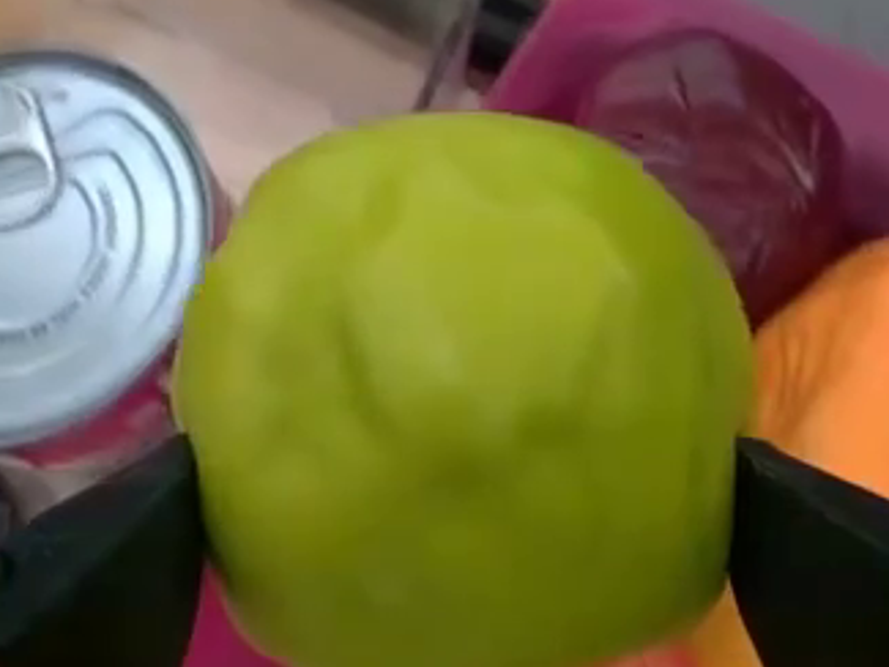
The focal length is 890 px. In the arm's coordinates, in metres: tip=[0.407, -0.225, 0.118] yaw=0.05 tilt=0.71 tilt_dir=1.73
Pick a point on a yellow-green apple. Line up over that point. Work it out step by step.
Yellow-green apple: at (460, 397)
Where the gripper would land: (465, 471)
Error right in the image ≈ 0.000 m
Error up in the image ≈ 0.001 m
Image right, in the arm's axes = (cos(yaw), sin(yaw)) = (cos(0.05), sin(0.05)) = (0.999, 0.050)
Image up, in the arm's axes = (-sin(yaw), cos(yaw)) = (-0.050, 0.999)
Move = error right × image right + error up × image up = 0.000 × (0.999, 0.050) + 0.001 × (-0.050, 0.999) = (0.000, 0.001) m
Target = tip + move = (0.407, -0.225) + (0.000, 0.001) = (0.407, -0.224) m
Distance to move = √(0.000² + 0.001²) = 0.001 m
Lined up already (within 0.02 m)? 0.001 < 0.02, so yes
